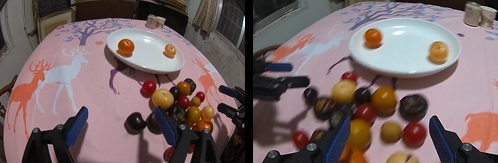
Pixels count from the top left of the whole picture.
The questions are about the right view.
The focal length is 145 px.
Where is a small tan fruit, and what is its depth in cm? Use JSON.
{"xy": [390, 132], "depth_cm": 17.3}
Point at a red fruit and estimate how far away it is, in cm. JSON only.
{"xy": [414, 134], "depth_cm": 16.6}
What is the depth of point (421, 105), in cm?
20.0
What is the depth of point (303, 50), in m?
0.373
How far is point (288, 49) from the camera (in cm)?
38.2
